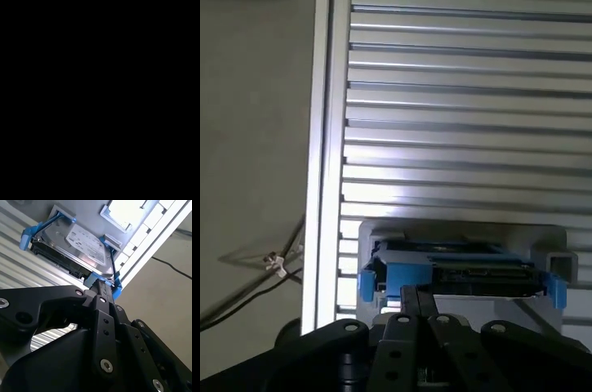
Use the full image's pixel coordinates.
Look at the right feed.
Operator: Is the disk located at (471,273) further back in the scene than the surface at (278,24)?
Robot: No
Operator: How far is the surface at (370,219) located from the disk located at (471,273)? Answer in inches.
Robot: They're about 6.8in apart.
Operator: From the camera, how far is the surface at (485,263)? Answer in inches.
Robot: Around 8.1in.
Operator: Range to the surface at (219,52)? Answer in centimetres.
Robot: Roughly 116.1cm.
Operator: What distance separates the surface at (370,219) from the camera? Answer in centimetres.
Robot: It's 34.6cm away.
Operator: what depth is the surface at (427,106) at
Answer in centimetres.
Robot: About 34.6cm.
